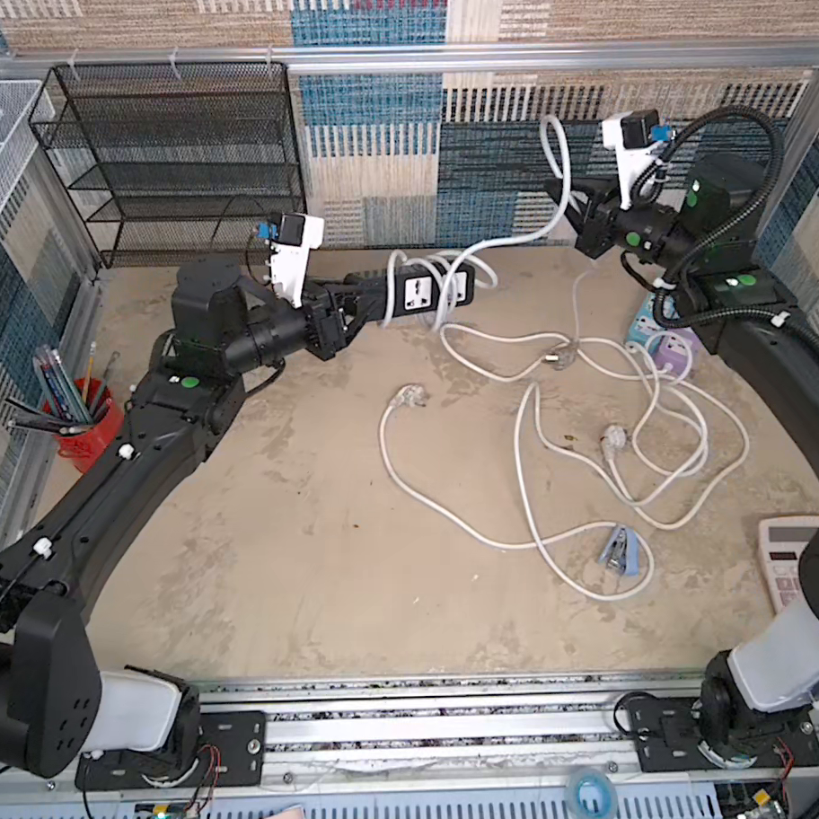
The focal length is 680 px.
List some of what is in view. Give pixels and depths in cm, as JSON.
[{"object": "aluminium front rail", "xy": [393, 756], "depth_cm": 75.2}, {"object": "black wire shelf rack", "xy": [135, 141], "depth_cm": 108.3}, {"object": "blue binder clip", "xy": [622, 551], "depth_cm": 86.5}, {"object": "pens in red cup", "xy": [67, 410], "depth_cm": 91.9}]
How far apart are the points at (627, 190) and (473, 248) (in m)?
0.165
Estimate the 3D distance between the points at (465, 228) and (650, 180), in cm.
58.3
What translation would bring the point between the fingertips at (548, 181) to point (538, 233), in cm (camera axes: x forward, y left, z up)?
-6.0, 2.4, -6.7
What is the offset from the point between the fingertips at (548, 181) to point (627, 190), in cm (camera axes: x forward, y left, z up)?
-9.0, -5.9, -2.7
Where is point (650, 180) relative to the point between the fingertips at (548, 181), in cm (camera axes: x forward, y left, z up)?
-9.7, -8.0, -1.9
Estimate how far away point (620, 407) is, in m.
1.028
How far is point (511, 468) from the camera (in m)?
0.912
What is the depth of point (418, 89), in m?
1.024
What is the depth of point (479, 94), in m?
1.034
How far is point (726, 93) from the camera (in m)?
1.037
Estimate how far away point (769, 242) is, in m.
1.190
